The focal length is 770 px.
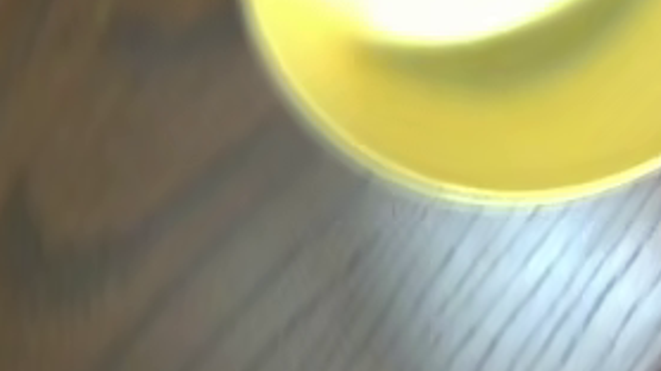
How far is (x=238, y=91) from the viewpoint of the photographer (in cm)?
20.7

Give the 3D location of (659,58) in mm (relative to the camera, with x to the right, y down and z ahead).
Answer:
(76, -29, 184)

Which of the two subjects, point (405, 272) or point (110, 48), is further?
point (405, 272)

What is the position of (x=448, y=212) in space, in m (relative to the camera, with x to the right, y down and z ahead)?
(0.033, 0.008, 0.224)

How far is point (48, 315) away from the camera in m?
0.230

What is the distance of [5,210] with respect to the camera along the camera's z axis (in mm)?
216

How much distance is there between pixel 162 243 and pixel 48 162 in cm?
4.0

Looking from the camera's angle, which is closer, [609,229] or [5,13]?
[5,13]

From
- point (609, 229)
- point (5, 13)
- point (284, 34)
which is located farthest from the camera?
point (609, 229)

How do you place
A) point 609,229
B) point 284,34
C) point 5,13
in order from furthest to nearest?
point 609,229
point 5,13
point 284,34

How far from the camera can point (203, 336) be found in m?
0.235

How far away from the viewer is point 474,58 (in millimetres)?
200

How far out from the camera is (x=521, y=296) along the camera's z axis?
0.772ft

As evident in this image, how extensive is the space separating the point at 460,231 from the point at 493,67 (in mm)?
51

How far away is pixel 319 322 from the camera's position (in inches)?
9.25

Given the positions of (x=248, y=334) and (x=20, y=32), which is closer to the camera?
(x=20, y=32)

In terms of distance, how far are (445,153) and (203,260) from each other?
0.082 metres

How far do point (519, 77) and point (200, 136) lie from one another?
0.280ft

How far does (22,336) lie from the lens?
0.232m

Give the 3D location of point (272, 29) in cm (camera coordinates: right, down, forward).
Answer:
(-1.3, -3.3, 16.4)

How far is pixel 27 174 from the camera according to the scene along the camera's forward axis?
0.698 ft

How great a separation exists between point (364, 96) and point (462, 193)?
3.2 cm

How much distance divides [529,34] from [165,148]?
10.1cm
